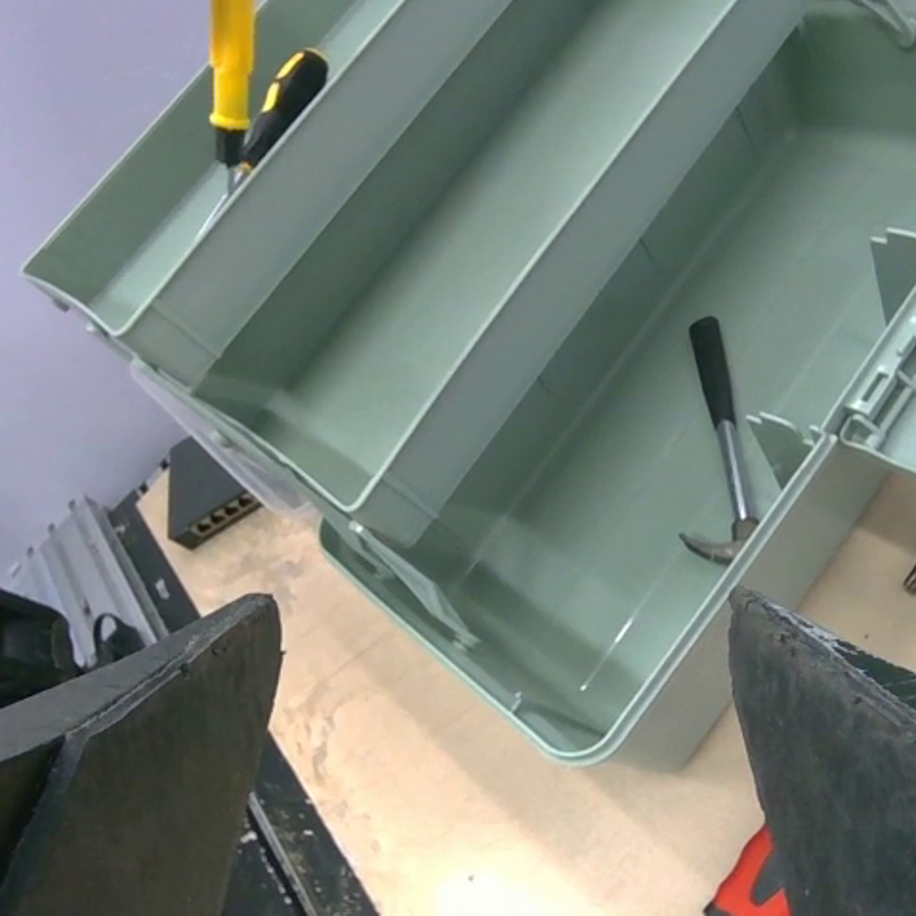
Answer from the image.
### How much left-right adjustment before the fingers are lined up with the hammer located at [718, 388] in inches?
right by 4.9

### Give a pixel on any box, and its distance along the optical axis in inches.
[676, 716], 13.7 in

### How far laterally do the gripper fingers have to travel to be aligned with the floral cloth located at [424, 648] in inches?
not visible

